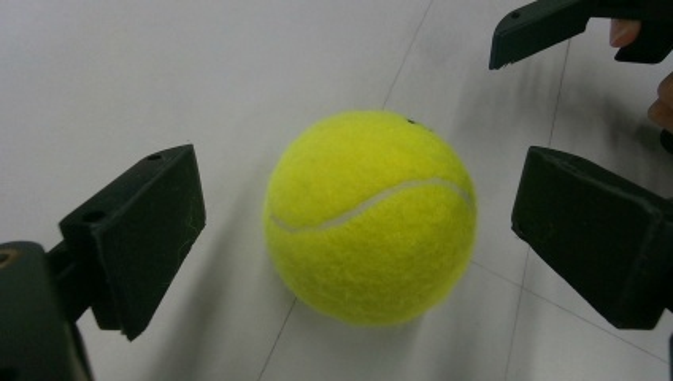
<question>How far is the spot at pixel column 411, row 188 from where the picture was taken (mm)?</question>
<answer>82 millimeters.</answer>
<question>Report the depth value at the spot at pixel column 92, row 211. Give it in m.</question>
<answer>0.063 meters.</answer>
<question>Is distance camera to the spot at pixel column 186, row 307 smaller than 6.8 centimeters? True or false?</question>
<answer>False.</answer>
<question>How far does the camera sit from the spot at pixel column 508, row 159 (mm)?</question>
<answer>180 millimeters.</answer>
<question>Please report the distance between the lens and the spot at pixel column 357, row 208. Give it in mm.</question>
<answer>81 millimeters.</answer>
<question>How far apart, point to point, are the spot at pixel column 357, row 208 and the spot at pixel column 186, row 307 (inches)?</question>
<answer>3.1 inches.</answer>
